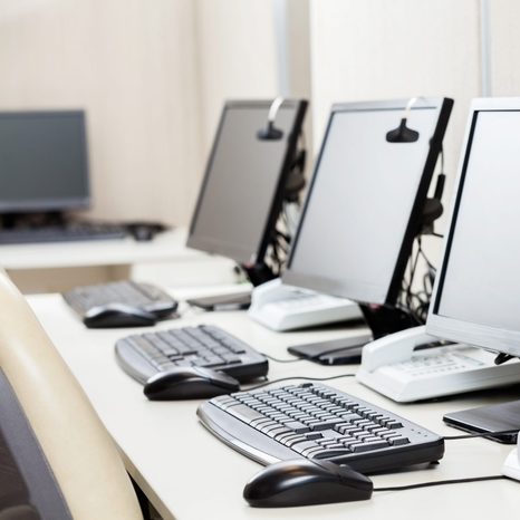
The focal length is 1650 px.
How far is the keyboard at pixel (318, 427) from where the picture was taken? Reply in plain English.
About 1.65 m.
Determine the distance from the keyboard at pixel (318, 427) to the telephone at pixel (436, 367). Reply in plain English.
About 0.29 m apart.
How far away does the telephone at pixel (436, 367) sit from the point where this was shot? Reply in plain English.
Roughly 1.91 m.
